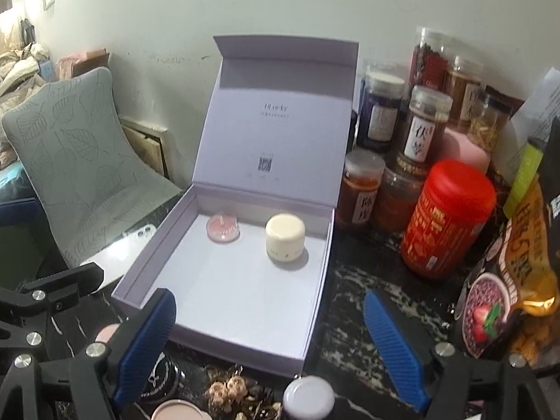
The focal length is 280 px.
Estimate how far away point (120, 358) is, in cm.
6.7
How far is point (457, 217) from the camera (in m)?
0.28
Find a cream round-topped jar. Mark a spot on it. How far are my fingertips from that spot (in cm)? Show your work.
Where the fingertips would meet: at (271, 292), depth ≈ 12.9 cm
Cream round-topped jar: at (285, 229), depth ≈ 37.0 cm
Ahead = object depth − fingertip depth = 37.0 − 12.9 = 24.1 cm
Right of the fingertips ≈ 2.0 cm
Down from the fingertips ≈ -1.7 cm
Total distance = √(ahead² + right² + down²) = √(24.1² + 2.0² + (-1.7)²) = 24.2 cm
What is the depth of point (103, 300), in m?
0.33
